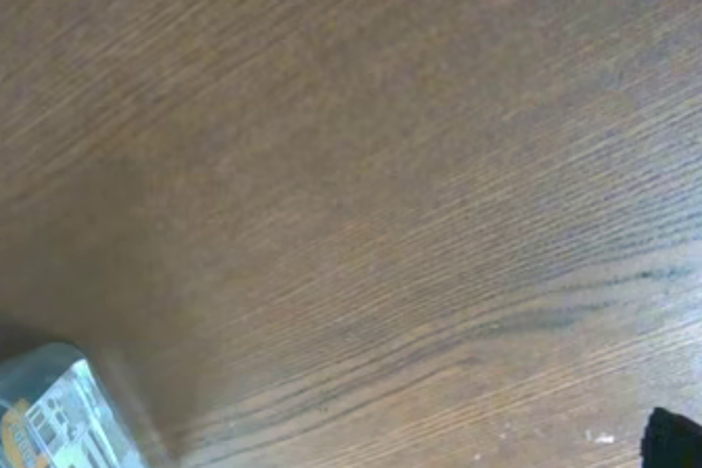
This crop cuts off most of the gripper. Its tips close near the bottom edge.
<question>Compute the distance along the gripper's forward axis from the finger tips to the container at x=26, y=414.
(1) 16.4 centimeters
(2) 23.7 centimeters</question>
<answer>1</answer>
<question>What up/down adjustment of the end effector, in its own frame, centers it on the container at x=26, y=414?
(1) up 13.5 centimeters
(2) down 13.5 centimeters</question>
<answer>2</answer>
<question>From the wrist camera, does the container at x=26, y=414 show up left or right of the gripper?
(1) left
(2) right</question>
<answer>1</answer>
